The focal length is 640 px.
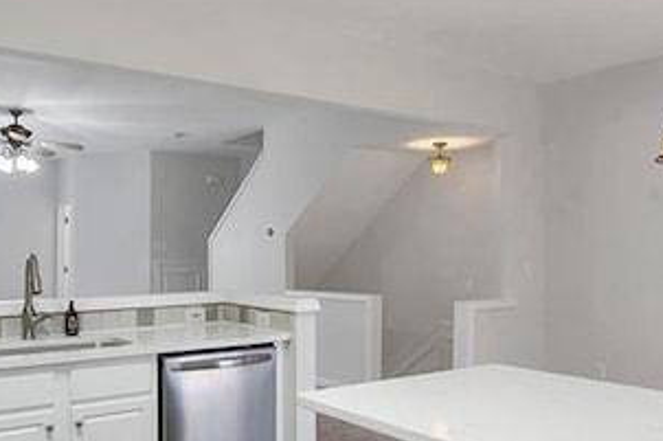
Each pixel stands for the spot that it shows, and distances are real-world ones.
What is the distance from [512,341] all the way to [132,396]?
11.0ft

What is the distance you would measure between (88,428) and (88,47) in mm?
1726

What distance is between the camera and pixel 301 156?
5.70 m

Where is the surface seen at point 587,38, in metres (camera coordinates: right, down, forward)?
(1.58, -1.14, 4.30)

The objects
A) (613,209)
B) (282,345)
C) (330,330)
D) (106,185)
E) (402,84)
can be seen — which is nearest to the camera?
(282,345)

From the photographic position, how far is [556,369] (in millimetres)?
5311

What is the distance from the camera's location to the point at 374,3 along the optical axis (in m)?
3.46

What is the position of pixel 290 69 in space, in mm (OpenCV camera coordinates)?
(-251, -854, 3632)

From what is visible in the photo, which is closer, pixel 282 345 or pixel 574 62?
pixel 282 345

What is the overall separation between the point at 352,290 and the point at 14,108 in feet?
13.7

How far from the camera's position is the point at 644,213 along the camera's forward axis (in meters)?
4.89

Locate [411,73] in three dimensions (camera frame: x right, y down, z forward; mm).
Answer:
(497, -961, 4315)

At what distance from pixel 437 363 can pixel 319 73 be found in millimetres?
3898

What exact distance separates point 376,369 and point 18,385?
12.3ft

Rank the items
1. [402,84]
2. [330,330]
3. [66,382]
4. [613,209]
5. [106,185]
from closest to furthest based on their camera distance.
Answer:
1. [66,382]
2. [402,84]
3. [613,209]
4. [330,330]
5. [106,185]

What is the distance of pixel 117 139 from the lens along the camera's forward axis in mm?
6668

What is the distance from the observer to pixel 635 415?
5.53 feet

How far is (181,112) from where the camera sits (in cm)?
544

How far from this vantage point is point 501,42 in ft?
14.1

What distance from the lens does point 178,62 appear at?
3.19m

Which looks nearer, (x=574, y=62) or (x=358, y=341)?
(x=574, y=62)

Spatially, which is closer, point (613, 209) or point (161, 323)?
point (161, 323)

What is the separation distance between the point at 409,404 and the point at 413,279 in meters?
5.22
